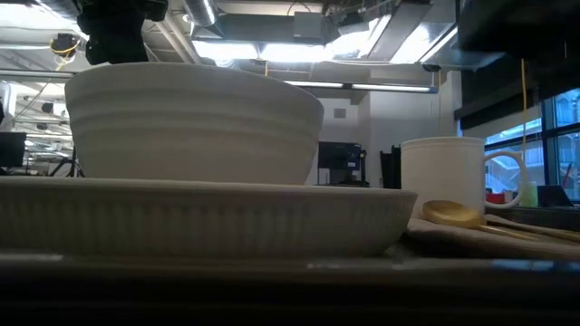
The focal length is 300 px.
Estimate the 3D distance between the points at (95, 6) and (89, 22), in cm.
3.3
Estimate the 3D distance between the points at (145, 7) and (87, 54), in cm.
10.6
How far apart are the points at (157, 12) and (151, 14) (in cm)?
0.9
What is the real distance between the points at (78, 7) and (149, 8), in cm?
8.5
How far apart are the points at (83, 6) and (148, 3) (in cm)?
8.1
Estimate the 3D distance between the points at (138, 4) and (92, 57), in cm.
9.7
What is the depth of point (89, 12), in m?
0.350
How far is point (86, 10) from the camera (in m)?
0.344
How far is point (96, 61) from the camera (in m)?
0.433
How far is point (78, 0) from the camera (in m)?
0.337
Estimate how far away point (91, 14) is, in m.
0.364
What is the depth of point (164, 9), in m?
0.415
